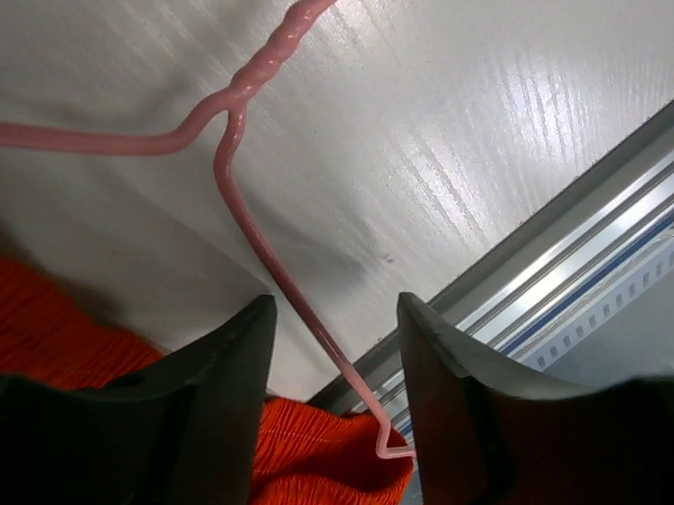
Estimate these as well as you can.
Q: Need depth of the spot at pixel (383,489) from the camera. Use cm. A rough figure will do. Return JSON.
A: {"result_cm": 22}
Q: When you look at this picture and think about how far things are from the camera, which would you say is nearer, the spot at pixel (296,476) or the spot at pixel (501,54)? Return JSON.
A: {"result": "spot at pixel (501,54)"}
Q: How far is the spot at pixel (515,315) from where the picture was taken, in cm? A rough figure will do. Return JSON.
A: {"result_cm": 24}
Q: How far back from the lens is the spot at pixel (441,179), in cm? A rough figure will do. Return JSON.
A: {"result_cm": 16}
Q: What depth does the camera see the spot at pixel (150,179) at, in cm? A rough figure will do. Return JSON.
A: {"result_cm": 11}
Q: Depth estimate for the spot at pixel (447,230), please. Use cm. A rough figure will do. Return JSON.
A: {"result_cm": 17}
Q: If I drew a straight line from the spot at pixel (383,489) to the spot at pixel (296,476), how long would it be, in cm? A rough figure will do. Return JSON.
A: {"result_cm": 5}
